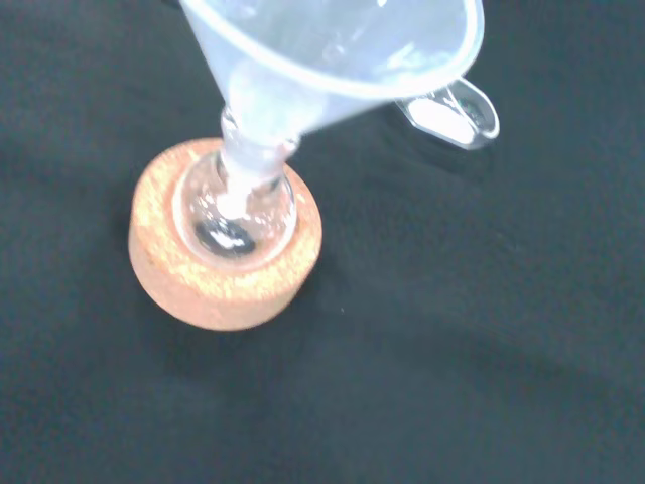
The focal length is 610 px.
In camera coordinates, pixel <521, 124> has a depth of 0.398 m.
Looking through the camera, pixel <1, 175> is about 0.263 m away.
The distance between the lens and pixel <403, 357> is 0.288 m.
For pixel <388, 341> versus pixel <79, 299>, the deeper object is pixel <388, 341>.
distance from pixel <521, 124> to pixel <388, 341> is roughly 0.190 m
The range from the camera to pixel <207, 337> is 0.260 m.
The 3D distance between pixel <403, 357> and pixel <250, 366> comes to 0.073 m.
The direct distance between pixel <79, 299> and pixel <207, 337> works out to 0.053 m.
